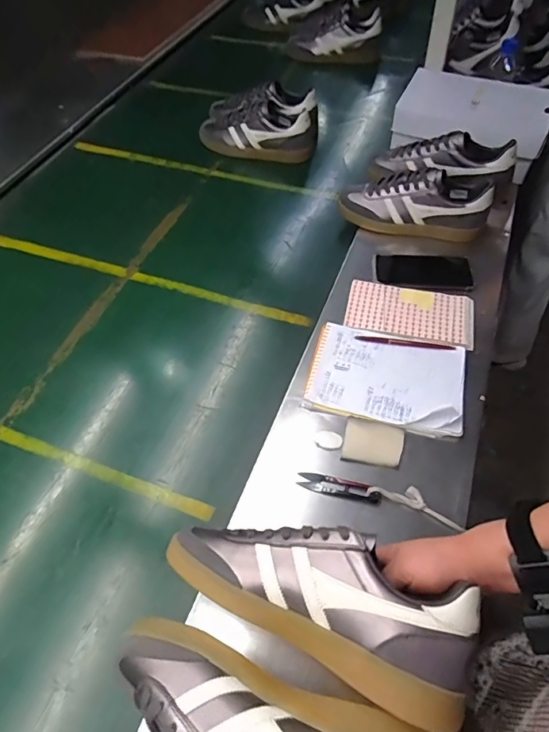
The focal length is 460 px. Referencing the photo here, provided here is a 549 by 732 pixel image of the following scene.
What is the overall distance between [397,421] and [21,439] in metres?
0.537

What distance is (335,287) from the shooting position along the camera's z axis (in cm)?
88.6

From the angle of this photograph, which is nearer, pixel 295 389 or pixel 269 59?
pixel 295 389

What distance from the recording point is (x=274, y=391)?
69.8 centimetres

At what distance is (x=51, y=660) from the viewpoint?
51.1 centimetres

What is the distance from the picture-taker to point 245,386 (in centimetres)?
70.2

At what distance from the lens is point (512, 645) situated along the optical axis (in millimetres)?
505

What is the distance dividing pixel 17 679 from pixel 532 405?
5.286ft

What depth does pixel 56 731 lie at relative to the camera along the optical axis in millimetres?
471

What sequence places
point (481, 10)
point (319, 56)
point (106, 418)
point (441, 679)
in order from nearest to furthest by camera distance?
point (441, 679), point (106, 418), point (481, 10), point (319, 56)

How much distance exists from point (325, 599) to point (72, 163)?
3.845 feet

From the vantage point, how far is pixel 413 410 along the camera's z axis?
0.623 metres

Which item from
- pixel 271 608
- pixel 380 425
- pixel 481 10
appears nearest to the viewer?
pixel 271 608

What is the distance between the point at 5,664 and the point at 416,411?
1.854 ft

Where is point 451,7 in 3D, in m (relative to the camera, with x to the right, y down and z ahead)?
(0.363, -0.736, 0.941)

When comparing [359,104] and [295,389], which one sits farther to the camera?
[359,104]

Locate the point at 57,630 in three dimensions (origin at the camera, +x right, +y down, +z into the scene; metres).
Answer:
(-0.250, 0.305, 0.528)

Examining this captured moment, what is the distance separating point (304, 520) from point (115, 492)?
250 mm

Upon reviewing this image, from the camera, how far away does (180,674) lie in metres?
0.371

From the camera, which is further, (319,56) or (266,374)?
(319,56)

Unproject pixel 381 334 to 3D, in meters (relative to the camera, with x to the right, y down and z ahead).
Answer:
(0.165, -0.048, 0.701)

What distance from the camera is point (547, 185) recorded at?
0.961 metres

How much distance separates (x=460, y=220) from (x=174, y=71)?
1261mm
